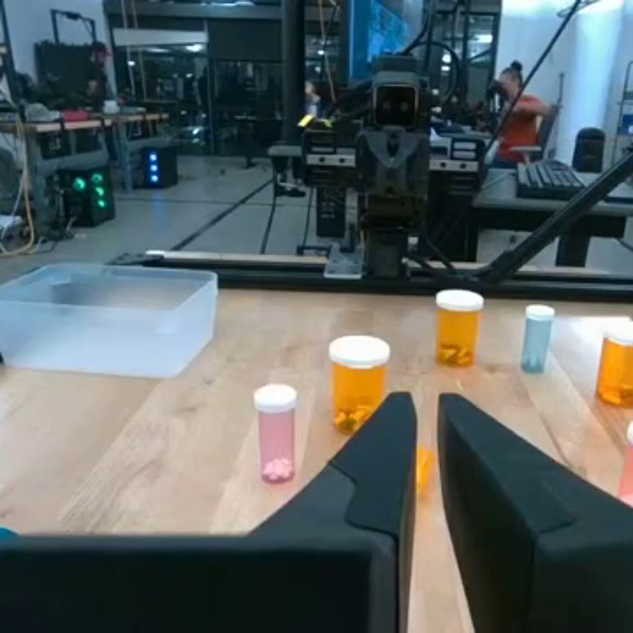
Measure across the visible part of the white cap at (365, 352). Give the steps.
True span ≈ 4.4 cm
Opposite edges: (329, 352), (389, 352)
Span in the image = 389 − 329 = 60 px
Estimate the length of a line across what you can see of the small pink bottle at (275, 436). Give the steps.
True span ≈ 6.6 cm
Opposite edges: (275, 384), (275, 482)
Span in the image = 482 − 384 = 98 px
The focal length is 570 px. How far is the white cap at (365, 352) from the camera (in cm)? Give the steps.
Distance from the camera = focal length × true span / span in the image = 570 × 4.4 / 60 = 41.8 cm
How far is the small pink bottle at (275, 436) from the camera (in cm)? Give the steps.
Distance from the camera = focal length × true span / span in the image = 570 × 6.6 / 98 = 38.4 cm
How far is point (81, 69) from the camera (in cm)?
456.2
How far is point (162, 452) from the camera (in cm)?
40.2
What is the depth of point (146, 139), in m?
5.095
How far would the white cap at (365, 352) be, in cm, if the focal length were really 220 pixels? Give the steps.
Distance from the camera = focal length × true span / span in the image = 220 × 4.4 / 60 = 16.1 cm
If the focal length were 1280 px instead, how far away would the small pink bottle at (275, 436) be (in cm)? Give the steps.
Distance from the camera = focal length × true span / span in the image = 1280 × 6.6 / 98 = 86.2 cm
